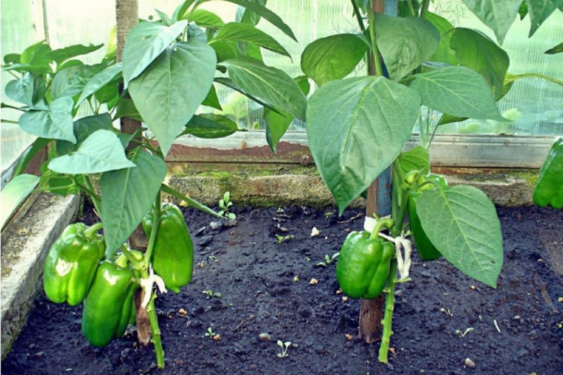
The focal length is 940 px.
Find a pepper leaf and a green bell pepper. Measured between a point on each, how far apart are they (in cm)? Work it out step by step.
Pepper leaf: pixel (358, 130), depth: about 87.2 cm
Green bell pepper: pixel (171, 247), depth: about 107.1 cm
Difference in the image plane: about 23.1 cm
Depth difference = 107.1 - 87.2 = 19.9 cm
Straight-line distance = sqrt(difference in the image plane^2 + depth difference^2) = sqrt(23.1^2 + 19.9^2) = 30.5 cm
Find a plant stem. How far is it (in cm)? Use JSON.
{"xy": [388, 314], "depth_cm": 110.7}
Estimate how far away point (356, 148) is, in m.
0.865
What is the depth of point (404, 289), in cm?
132.6
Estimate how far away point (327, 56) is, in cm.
105.1
